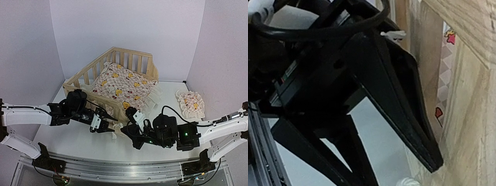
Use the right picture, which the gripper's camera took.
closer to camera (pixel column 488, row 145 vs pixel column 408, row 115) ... Pixel column 488, row 145.
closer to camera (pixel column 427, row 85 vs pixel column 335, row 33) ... Pixel column 335, row 33.
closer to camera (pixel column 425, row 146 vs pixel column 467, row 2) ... Pixel column 467, row 2.
